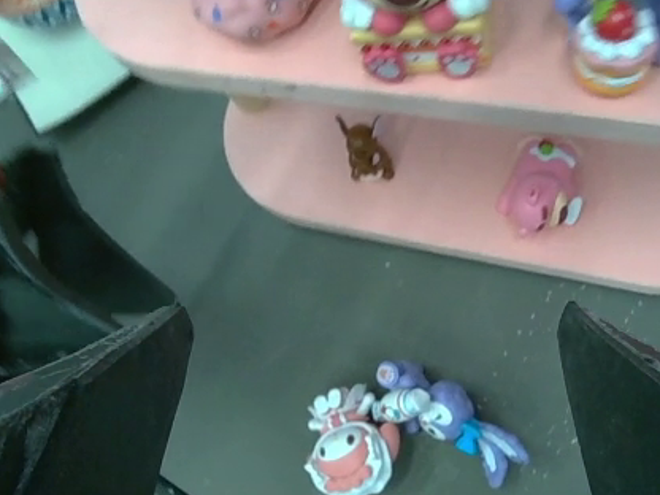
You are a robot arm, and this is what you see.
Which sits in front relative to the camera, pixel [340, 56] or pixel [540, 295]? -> pixel [340, 56]
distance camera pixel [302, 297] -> 43.5 cm
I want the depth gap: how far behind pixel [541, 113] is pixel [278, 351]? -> 21.4 cm
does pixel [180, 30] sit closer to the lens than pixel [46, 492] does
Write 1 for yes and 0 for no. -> 0
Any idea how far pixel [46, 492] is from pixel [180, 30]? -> 23.6 cm
